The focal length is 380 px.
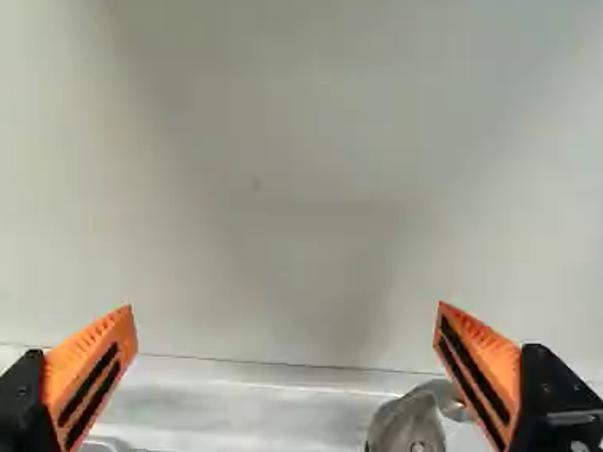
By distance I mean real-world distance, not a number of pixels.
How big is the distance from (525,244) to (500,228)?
0.079 ft

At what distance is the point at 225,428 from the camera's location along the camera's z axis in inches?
15.78

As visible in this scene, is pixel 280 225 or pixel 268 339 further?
pixel 268 339

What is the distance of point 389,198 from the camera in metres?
0.257

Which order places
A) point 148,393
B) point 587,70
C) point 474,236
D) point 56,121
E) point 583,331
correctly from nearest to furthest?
point 587,70 → point 56,121 → point 474,236 → point 583,331 → point 148,393

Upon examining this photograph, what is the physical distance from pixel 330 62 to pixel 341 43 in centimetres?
1.1

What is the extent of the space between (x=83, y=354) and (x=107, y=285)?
0.705ft

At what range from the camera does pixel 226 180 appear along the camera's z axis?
25.6cm

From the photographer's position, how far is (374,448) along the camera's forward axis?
0.239 metres

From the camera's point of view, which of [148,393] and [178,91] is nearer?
[178,91]

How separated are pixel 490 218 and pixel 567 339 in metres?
0.156

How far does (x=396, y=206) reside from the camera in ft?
0.856

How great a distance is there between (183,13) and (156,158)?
0.091m

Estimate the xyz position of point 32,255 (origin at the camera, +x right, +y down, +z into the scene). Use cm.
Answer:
(-22.8, 2.5, 31.1)

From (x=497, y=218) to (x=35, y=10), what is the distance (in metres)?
0.304

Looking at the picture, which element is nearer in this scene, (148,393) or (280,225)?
(280,225)

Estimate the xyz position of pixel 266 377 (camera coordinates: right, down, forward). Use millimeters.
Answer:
(-35, 149, 370)

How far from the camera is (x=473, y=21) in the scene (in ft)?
0.635

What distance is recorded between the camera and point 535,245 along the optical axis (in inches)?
10.77

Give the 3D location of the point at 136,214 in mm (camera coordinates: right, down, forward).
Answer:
(-124, -8, 278)

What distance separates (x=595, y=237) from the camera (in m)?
0.267

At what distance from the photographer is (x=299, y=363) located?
37.6cm

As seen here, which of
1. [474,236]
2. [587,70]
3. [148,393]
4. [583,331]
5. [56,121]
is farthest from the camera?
[148,393]
